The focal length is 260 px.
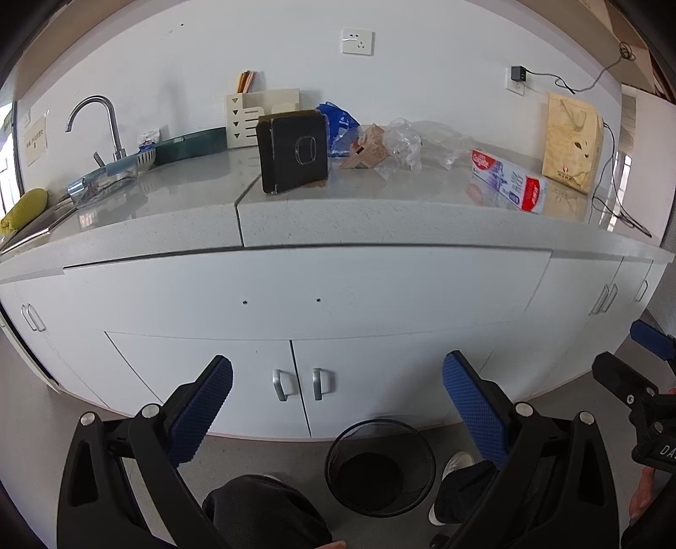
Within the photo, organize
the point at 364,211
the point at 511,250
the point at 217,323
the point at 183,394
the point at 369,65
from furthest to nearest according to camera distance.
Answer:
the point at 369,65, the point at 217,323, the point at 511,250, the point at 364,211, the point at 183,394

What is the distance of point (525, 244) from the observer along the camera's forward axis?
28.4cm

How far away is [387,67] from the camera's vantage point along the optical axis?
0.59 metres

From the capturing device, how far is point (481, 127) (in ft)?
2.31

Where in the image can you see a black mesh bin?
[380,465]

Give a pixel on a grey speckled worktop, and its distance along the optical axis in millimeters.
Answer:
[380,219], 255 millimeters

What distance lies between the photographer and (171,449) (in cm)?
5.2

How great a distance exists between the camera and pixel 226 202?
24.0cm

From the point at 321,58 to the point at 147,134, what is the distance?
63.4 centimetres

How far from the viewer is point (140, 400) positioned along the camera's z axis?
549 millimetres

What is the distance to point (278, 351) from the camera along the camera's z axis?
401 millimetres

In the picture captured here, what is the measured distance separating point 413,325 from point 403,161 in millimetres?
248

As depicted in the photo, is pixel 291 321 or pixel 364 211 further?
pixel 291 321

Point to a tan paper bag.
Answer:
(571, 141)

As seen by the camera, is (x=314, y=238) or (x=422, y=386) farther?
(x=422, y=386)

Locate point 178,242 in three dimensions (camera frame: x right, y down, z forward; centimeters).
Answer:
(-17.8, -4.4, 25.4)

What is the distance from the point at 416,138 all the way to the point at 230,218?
10.92 inches

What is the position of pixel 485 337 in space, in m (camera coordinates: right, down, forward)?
(0.279, 0.105, 0.428)

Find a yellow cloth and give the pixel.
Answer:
(23, 204)

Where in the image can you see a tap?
[113,126]

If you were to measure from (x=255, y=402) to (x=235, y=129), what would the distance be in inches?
28.16

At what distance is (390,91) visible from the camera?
64.4 cm

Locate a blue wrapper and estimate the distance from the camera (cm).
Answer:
(338, 126), 43.3 cm
